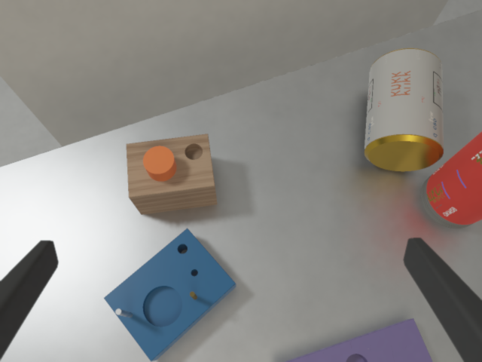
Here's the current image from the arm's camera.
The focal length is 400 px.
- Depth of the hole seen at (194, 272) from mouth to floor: 0.9 cm
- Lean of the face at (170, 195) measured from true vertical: 1 deg
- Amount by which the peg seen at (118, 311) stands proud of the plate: 3.9 cm
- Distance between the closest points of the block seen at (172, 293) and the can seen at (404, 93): 18.6 cm
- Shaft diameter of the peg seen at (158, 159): 2.8 cm
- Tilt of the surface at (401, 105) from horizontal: 24 deg
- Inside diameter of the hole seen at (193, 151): 1.7 cm
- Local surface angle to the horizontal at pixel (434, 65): 31 deg
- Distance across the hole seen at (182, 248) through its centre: 1.0 cm
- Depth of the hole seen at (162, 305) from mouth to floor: 0.7 cm
